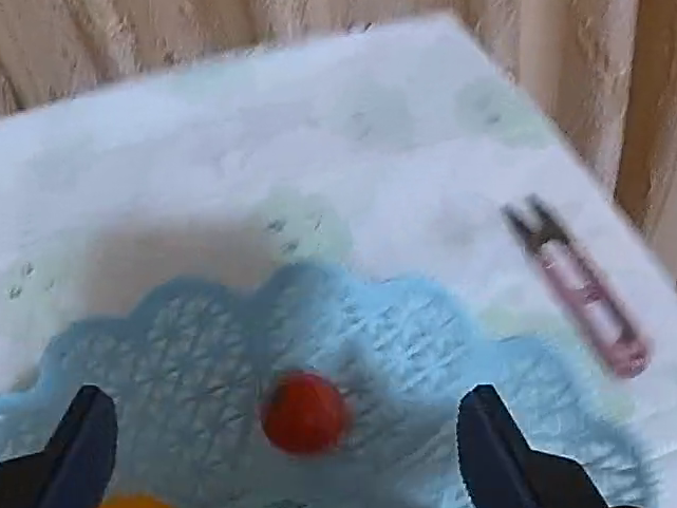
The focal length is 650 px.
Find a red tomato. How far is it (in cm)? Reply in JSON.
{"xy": [305, 411], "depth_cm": 20.0}
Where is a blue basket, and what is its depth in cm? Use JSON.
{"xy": [184, 345], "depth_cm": 21.1}
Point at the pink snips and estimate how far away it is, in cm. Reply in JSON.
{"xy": [590, 298], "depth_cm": 24.1}
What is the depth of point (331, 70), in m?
0.390
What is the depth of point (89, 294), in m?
0.295
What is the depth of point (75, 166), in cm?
36.9
